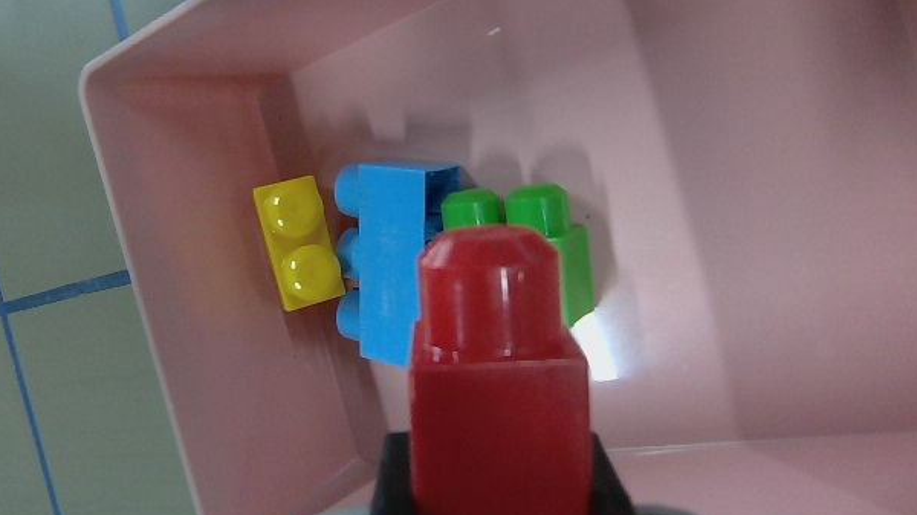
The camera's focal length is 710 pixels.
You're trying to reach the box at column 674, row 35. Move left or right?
right

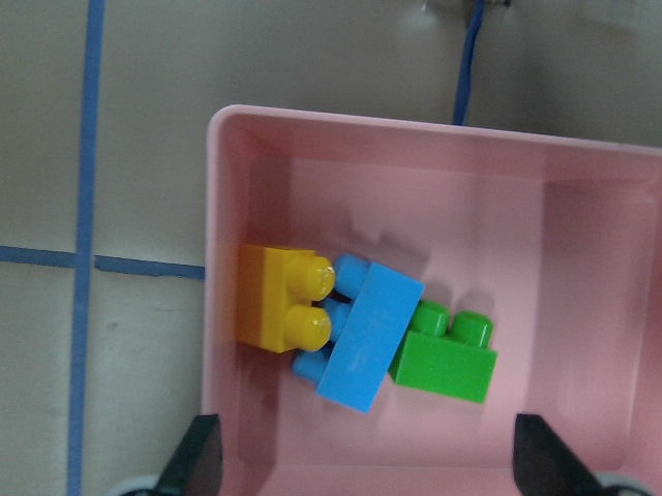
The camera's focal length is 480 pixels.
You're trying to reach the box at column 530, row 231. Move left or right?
right

